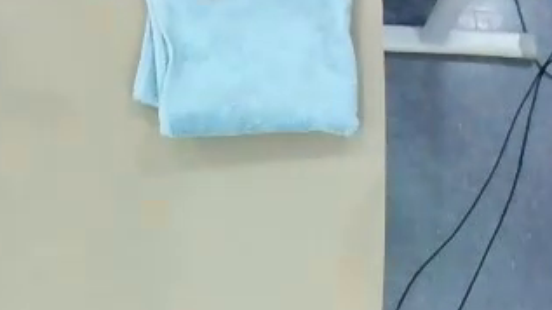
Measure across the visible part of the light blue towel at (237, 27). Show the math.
Real size ≈ 16.2 cm
Edge pixels: (147, 27), (349, 27)
Size in pixels = 349 - 147 = 202 px
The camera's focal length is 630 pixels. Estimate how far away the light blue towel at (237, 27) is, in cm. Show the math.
Depth = focal length × real size / size in pixels = 630 × 16.2 / 202 = 50.5 cm
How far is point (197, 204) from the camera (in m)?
0.498
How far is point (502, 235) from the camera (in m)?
1.290
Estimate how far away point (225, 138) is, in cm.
49.7
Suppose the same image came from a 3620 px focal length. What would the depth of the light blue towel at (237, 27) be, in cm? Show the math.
Depth = focal length × real size / size in pixels = 3620 × 16.2 / 202 = 290.3 cm
